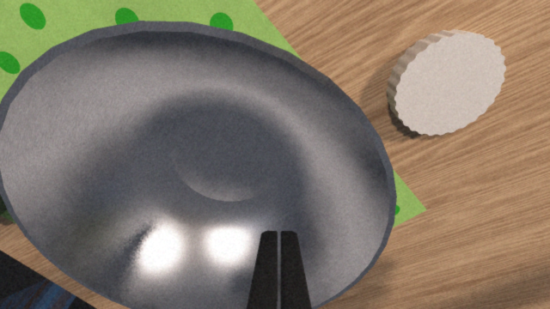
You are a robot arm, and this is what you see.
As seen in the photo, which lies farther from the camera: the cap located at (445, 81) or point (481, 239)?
point (481, 239)
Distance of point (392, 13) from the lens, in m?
0.143 m
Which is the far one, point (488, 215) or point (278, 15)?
point (488, 215)
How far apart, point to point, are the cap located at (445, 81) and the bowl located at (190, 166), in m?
0.170 m
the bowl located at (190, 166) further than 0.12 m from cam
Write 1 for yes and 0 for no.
1
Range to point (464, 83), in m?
0.148 m
